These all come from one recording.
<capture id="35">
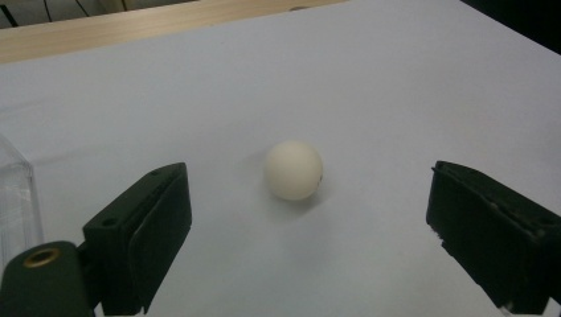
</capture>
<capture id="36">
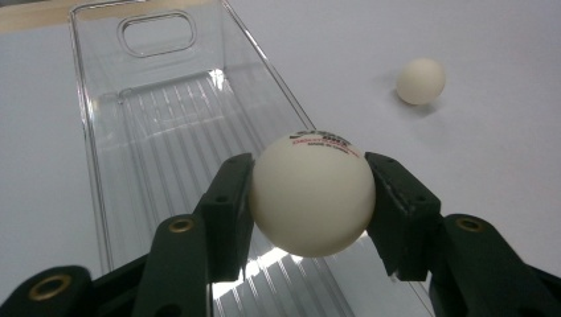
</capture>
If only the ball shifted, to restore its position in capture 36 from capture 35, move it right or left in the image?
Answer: right
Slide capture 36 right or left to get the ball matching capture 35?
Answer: left
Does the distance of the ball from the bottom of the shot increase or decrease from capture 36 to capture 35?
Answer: decrease
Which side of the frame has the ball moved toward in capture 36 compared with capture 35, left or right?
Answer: right
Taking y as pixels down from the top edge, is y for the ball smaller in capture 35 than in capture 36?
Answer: no
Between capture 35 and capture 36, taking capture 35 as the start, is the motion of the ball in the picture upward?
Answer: yes
